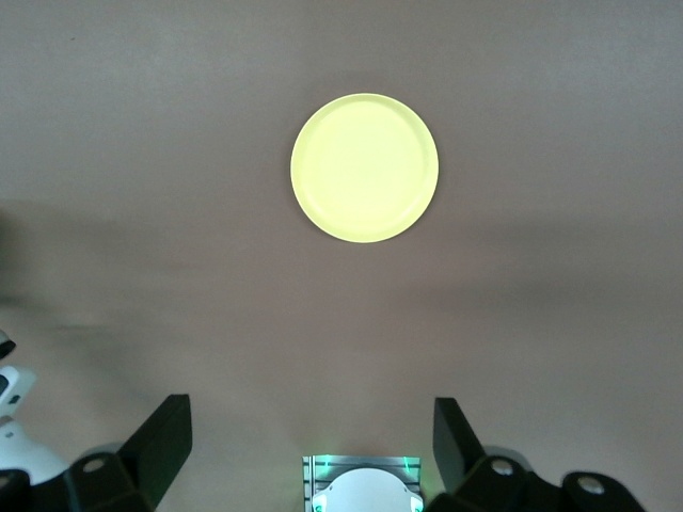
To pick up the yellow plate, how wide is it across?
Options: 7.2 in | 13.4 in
7.2 in

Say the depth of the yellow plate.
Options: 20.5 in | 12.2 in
20.5 in

